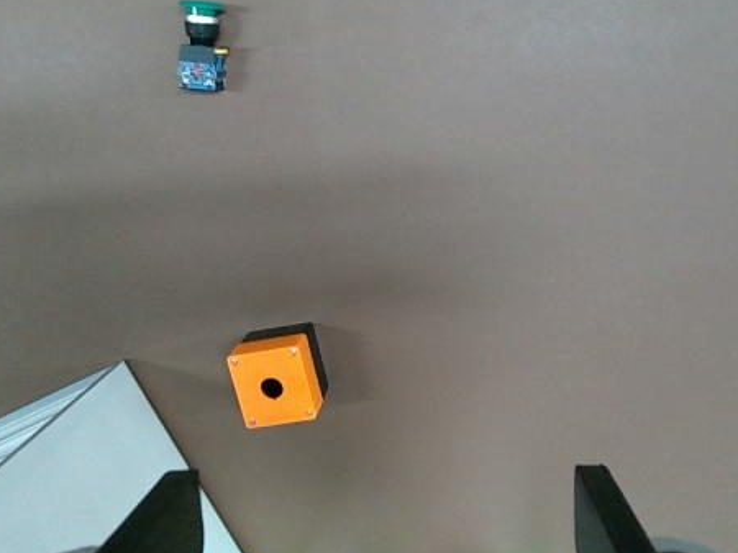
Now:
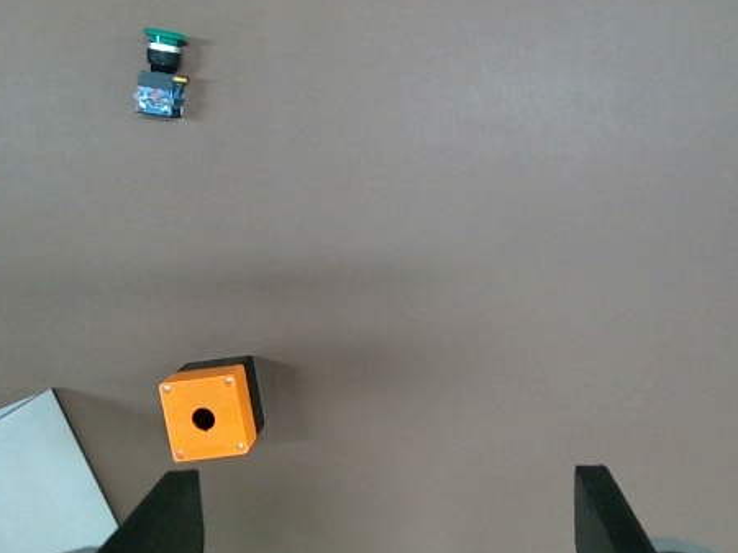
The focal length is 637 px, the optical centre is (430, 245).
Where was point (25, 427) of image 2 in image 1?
[105, 400]
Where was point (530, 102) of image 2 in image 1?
[583, 53]
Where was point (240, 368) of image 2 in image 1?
[302, 338]
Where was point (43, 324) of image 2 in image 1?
[110, 300]
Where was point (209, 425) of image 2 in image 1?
[277, 394]
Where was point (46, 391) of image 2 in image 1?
[120, 363]
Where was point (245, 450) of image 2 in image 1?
[313, 415]
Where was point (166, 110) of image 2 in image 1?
[209, 84]
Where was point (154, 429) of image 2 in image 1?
[226, 396]
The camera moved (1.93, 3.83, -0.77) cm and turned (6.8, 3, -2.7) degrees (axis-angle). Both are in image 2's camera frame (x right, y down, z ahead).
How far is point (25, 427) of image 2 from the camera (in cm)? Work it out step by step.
Same point in image 1: (105, 400)
Lens distortion: small
Corrected for the turn = (105, 400) rotated by (-6.8, -3, 2.7) degrees = (39, 471)
Shift in y = 471 - 427 = 44 px
Pixels from centre = 471 - 245 = 226 px
Depth = (focal length * move down - pixels from centre * move ahead) / shift = (637 * 3.83 - 226 * (-0.77)) / 44 = (2439.71 - (-174.02)) / 44 = 2613.73 / 44 = 59.4 cm
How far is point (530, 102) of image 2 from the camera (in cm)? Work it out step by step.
Same point in image 1: (583, 53)
Lens distortion: small
Corrected for the turn = (583, 53) rotated by (-6.8, -3, 2.7) degrees = (551, 141)
Shift in y = 141 - 102 = 39 px
Pixels from centre = 141 - 245 = -104 px
Depth = (focal length * move down - pixels from centre * move ahead) / shift = (637 * 3.83 - (-104) * (-0.77)) / 39 = (2439.71 - 80.08) / 39 = 2359.63 / 39 = 60.5 cm
